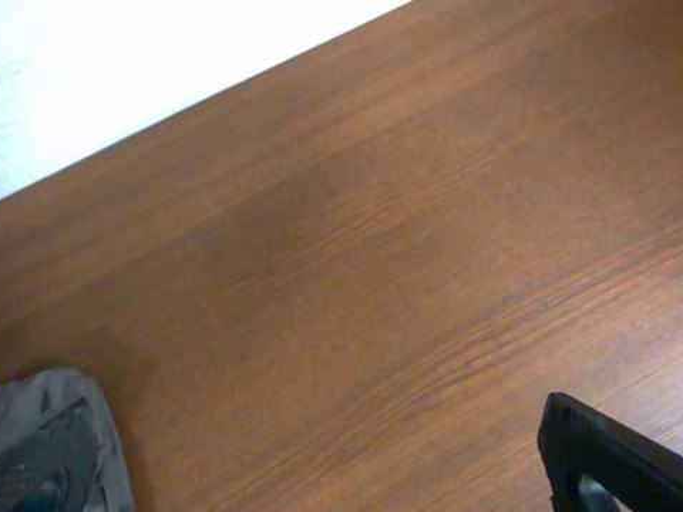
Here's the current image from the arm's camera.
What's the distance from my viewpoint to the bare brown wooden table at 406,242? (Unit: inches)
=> Its depth is about 18.3 inches.
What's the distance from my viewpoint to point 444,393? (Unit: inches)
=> Its depth is about 16.2 inches.
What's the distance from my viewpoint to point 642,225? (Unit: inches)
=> Its depth is about 18.2 inches.
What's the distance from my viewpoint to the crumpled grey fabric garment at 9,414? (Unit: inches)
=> Its depth is about 14.8 inches.
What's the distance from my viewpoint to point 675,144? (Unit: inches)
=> Its depth is about 19.5 inches.
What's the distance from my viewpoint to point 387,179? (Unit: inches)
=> Its depth is about 19.4 inches.
